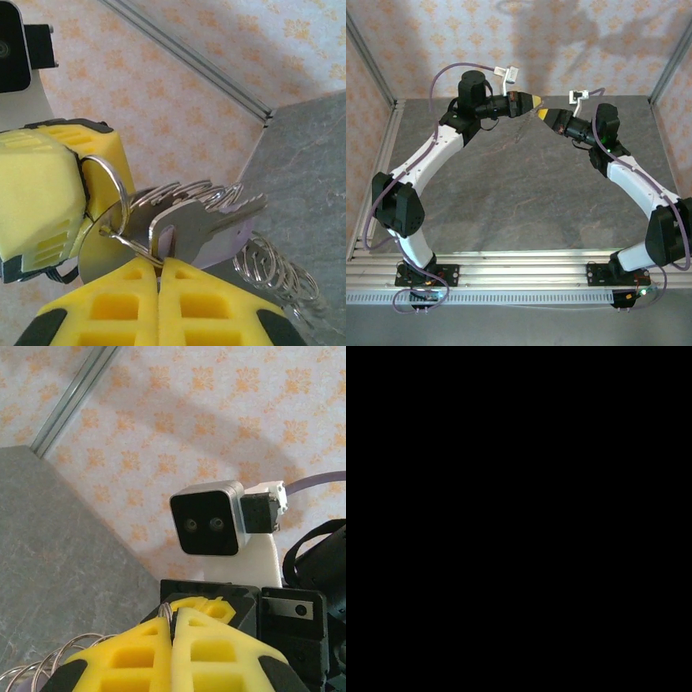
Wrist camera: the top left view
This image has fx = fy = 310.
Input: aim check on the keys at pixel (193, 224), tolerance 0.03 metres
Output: yes
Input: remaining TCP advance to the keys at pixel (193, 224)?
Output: 0.013 metres along the approach axis.
